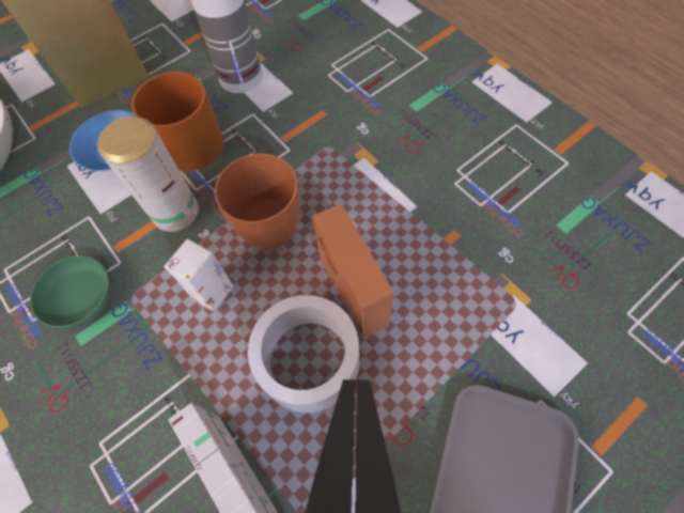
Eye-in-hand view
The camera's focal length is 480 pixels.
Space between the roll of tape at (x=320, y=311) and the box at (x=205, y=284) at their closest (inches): 2.5
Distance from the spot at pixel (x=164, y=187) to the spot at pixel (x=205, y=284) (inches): 4.2
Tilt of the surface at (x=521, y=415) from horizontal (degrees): 0
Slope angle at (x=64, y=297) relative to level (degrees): 0
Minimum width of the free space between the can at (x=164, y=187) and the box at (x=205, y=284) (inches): 2.6
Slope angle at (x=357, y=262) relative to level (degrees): 0
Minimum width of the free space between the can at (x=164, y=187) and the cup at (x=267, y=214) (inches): 1.7
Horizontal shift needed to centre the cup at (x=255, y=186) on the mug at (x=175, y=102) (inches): 6.2
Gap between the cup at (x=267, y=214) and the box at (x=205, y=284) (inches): 1.6
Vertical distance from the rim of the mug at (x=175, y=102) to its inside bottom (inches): 3.0
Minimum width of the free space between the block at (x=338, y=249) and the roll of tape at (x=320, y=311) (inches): 0.3
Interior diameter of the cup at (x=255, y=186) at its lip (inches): 3.1
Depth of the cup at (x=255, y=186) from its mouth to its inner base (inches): 2.8
